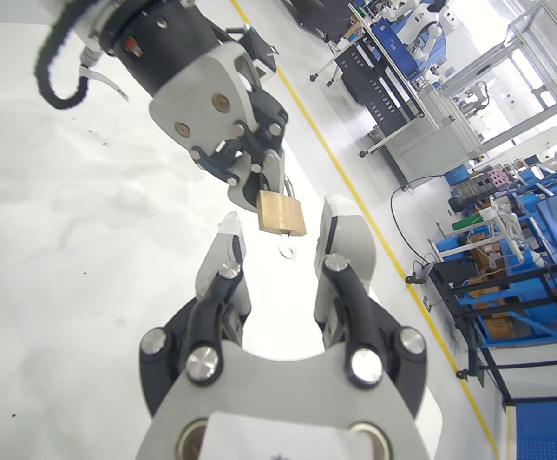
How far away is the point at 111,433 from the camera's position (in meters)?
0.189

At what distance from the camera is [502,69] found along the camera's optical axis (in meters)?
3.192

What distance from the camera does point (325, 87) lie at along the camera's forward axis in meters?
2.582

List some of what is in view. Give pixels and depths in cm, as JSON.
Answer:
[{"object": "brass lock", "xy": [278, 212], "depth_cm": 16.3}, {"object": "small key", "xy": [288, 251], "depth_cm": 38.7}]

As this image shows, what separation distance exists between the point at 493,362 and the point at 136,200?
3.131 m

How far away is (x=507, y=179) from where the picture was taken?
3657 mm

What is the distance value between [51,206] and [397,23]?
12.601ft

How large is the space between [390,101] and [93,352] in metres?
2.687

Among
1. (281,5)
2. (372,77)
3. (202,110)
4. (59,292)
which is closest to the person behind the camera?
(202,110)

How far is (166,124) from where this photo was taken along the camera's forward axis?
141 millimetres

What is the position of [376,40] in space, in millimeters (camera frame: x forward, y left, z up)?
(1779, -872, 1671)

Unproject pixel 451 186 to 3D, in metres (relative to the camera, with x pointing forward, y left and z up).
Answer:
(4.469, -3.564, 0.895)

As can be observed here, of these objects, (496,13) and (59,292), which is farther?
(496,13)

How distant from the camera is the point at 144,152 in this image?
292 millimetres

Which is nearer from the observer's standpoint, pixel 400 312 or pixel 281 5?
pixel 400 312

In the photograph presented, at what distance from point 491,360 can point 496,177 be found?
131.12 inches

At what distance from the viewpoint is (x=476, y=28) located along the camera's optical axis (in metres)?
3.175

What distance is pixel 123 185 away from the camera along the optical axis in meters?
0.264
